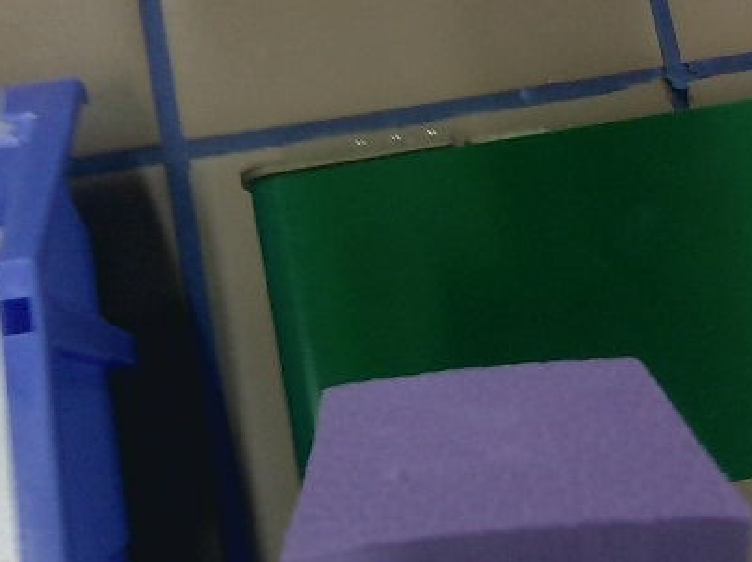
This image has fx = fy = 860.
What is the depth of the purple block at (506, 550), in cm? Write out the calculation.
Real span ≈ 5.7 cm
Endpoints: (285, 550), (747, 550)
Apparent span = 747 - 285 = 462 px
Distance = focal length · real span / apparent span = 860 · 5.7 / 462 = 10.6 cm
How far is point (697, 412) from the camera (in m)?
0.328
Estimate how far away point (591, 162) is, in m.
0.338
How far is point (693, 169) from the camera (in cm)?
34.4
